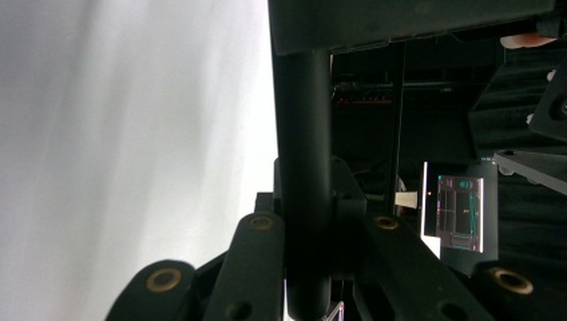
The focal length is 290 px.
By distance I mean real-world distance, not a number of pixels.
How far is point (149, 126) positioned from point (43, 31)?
0.198 feet

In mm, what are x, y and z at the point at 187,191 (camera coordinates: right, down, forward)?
(-62, 21, 191)

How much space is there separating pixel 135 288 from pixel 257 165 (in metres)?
0.228

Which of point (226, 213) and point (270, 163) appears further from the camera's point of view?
point (270, 163)

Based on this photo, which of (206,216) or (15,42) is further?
(206,216)

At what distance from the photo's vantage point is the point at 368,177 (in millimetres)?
1860

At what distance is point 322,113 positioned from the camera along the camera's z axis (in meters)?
0.067

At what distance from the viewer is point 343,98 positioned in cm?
206.9

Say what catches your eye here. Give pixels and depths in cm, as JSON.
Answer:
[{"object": "case", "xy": [305, 153], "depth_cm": 6.9}, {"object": "lit screen", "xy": [455, 207], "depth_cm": 152.9}]

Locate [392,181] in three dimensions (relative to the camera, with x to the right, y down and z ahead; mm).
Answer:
(417, 81, 1105)

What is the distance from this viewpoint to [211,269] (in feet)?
0.219

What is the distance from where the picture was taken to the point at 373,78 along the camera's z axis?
1885mm

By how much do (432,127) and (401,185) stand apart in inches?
21.74

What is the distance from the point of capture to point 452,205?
1.536 meters

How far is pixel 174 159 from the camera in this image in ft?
0.585

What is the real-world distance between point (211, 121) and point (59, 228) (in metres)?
0.115

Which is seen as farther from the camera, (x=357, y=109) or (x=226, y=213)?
(x=357, y=109)

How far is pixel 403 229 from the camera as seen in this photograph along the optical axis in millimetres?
71
